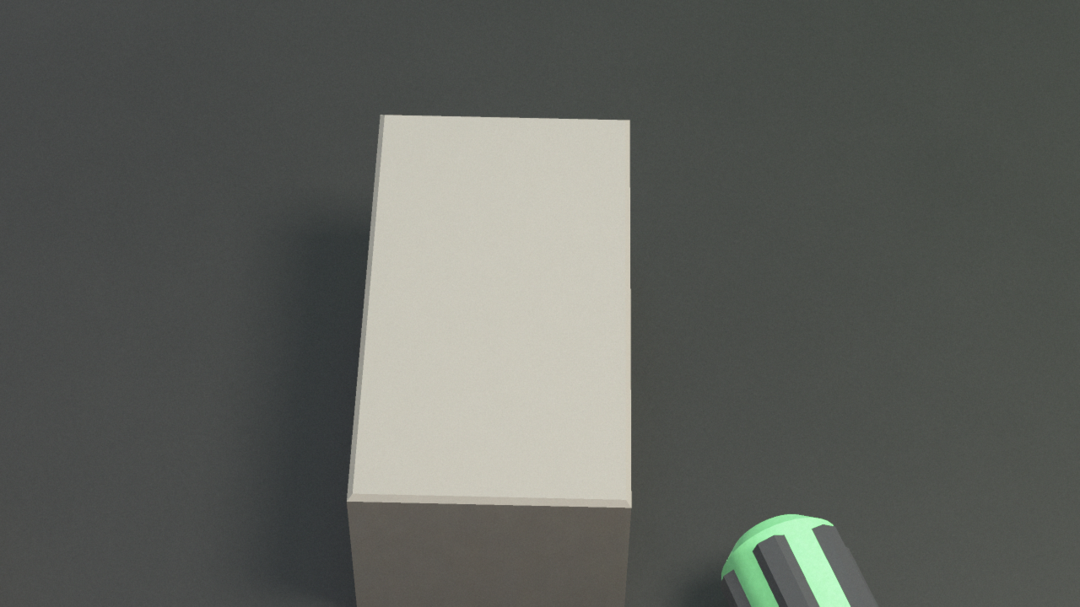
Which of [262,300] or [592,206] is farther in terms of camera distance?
[262,300]

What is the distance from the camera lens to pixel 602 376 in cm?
34.6

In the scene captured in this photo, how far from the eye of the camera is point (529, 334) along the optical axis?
0.35 m

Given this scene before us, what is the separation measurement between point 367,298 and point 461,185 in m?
0.03

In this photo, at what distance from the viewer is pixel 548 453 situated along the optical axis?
1.105 ft

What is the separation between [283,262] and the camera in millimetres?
398

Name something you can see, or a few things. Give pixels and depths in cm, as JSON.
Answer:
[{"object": "box", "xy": [494, 367], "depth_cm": 34.6}]

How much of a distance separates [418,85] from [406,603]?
0.11 m

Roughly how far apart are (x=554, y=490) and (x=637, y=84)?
0.11 meters

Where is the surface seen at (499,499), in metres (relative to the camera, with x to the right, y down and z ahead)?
(-0.006, 0.028, 0.332)

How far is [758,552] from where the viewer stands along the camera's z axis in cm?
34.1

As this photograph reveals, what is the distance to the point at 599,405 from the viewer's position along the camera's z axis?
342 mm

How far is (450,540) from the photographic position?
1.114 ft

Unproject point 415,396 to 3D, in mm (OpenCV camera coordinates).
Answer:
(-18, 14, 343)

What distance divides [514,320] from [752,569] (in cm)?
5.1

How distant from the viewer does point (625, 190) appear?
36.9cm

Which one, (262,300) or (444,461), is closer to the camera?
(444,461)

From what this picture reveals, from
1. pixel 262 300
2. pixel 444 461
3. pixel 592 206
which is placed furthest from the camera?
pixel 262 300
